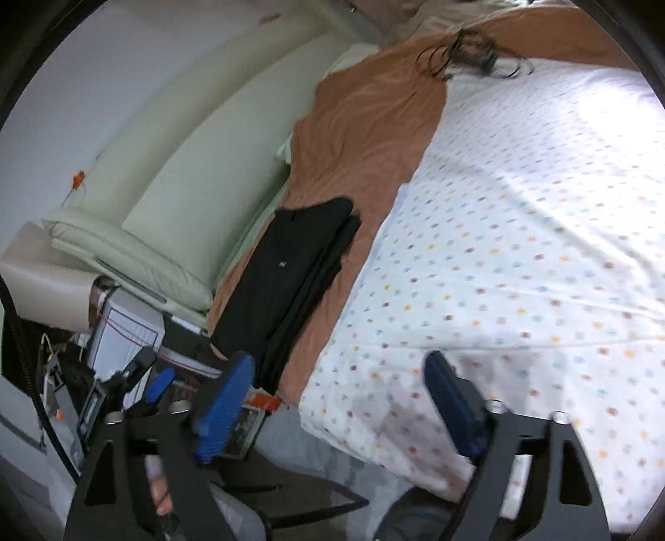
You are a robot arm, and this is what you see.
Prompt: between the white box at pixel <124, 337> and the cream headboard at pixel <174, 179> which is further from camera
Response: My answer is the cream headboard.

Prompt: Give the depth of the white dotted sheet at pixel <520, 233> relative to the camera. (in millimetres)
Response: I'd say 185 mm.

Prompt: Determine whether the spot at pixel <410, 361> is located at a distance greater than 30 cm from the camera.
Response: no

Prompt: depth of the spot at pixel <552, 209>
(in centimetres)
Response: It's 17 cm away.

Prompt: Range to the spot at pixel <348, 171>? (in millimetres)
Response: Its depth is about 506 mm.

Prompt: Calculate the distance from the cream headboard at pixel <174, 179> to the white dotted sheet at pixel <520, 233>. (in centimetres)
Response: 101 cm

